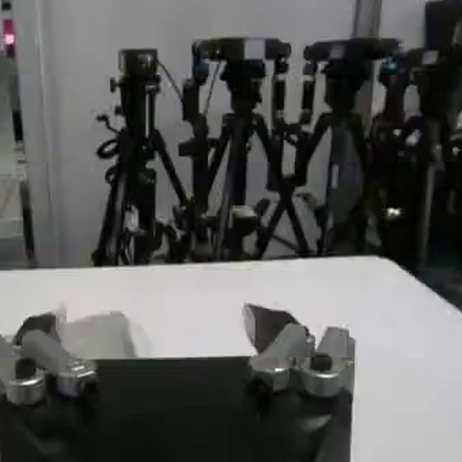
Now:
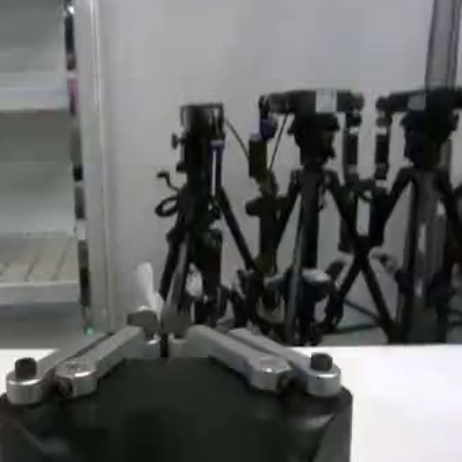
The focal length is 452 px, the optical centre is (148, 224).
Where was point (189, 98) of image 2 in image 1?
[128, 44]
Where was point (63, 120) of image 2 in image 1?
[0, 62]
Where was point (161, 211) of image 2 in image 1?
[102, 152]
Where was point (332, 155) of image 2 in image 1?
[259, 100]
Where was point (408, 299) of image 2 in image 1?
[323, 232]
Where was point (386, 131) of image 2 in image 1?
[312, 78]
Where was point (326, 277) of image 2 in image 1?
[254, 214]
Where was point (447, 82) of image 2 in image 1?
[372, 32]
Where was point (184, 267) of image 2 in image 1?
[122, 204]
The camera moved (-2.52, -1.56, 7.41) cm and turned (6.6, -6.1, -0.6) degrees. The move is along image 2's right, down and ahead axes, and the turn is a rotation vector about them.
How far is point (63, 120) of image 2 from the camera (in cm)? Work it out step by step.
In image 1: (0, 62)
Lens distortion: small
Without the rotation = (0, 62) rotated by (-6.6, 6.1, 0.6) degrees = (57, 121)
Shift in x = 57 - 63 = -6 px, too small to triangulate
Depth by eye ~ 116.5 cm
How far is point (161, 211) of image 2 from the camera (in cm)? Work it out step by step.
In image 1: (102, 152)
Lens distortion: small
Without the rotation = (102, 152) rotated by (-6.6, 6.1, 0.6) degrees = (151, 205)
Shift in x = 151 - 161 = -10 px
Pixels from centre = 151 - 148 = 3 px
Depth = (focal length * move right - pixels from centre * move ahead) / shift = (452 * (-2.52) - 3 * 7.41) / (-10) = (-1139.04 - 22.23) / (-10) = -1161.27 / (-10) = 116.1 cm
